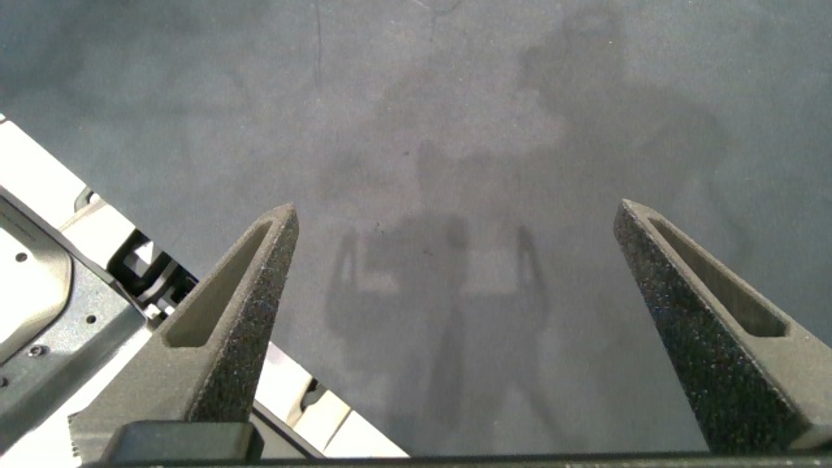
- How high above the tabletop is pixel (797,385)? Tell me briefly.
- Its height is 17.7 cm.
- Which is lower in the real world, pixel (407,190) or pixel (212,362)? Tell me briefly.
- Pixel (407,190) is lower.
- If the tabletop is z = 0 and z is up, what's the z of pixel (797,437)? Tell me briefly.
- It's 18.1 cm up.
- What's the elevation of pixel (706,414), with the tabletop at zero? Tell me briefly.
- Its height is 16.0 cm.
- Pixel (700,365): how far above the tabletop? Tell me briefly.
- Its height is 15.8 cm.
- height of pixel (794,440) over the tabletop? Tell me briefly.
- It's 18.1 cm up.
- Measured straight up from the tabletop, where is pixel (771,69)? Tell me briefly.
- It's 0.0 cm up.
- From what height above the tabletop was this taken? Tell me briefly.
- It's 24.6 cm up.
